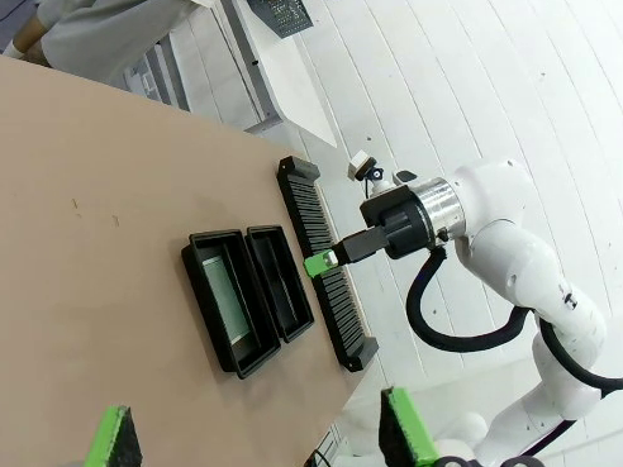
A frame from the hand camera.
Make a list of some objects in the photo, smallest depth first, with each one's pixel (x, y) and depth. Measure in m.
- black plastic box: [228, 291], 0.639 m
- black plastic box: [276, 268], 0.800 m
- black slotted rack: [296, 177], 1.007 m

